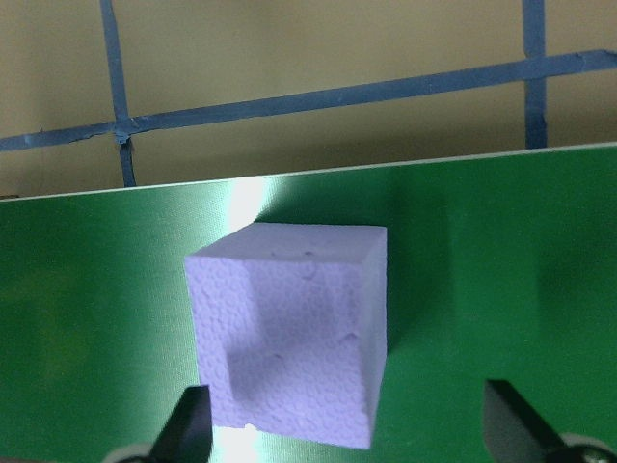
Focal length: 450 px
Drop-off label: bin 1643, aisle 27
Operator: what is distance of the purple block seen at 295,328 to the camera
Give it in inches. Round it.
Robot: About 6 inches from the camera.
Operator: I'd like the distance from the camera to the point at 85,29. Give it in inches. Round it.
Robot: Looks like 11 inches.
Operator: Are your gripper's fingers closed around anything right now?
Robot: No, the fingers are apart and not holding anything.
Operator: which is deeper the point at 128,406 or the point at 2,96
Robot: The point at 2,96 is further away.
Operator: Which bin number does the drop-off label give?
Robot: Bin 1643
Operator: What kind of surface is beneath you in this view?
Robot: There is a smooth, slightly shiny green surface, with a tan area marked by blue lines beyond it.
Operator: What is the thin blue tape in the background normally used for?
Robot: Tape like that is normally used for sticking things down or marking lines on a surface.
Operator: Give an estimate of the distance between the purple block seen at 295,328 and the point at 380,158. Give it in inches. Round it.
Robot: ~5 inches
